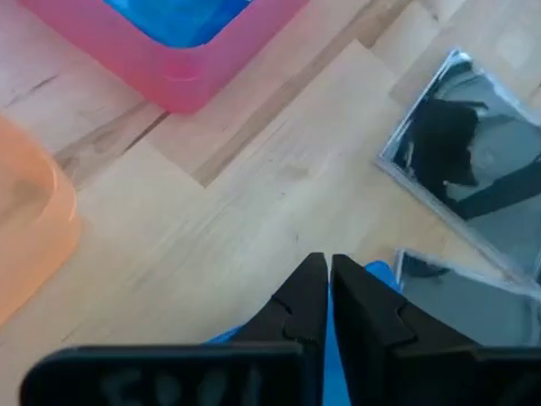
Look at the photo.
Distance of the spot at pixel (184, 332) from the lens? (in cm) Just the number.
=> 19.5
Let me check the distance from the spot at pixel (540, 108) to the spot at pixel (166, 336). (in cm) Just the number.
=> 32.9
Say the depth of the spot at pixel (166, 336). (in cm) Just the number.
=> 19.3
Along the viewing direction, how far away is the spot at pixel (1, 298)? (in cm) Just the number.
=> 18.1
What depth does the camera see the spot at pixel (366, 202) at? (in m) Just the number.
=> 0.235
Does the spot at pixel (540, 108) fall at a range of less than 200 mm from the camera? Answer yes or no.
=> no
